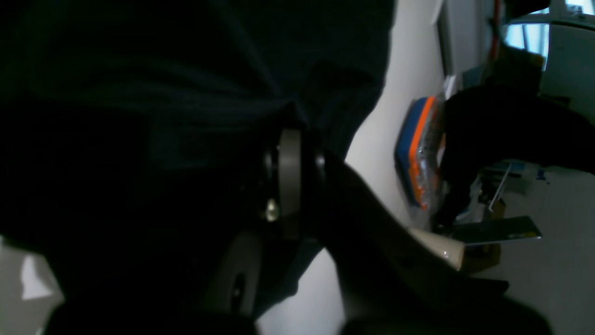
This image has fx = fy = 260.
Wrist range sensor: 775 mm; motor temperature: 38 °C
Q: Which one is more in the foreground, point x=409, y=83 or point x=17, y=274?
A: point x=17, y=274
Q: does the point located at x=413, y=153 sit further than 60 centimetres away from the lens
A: no
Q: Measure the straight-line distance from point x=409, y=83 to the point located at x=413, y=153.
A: 9.6 centimetres
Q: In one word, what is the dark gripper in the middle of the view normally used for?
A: Grasping
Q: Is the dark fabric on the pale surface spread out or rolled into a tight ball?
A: Spread out
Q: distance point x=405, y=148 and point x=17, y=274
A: 35.2 centimetres
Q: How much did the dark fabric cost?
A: Can't tell from the photo
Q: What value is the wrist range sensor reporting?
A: The wrist range sensor is reporting 775 mm.
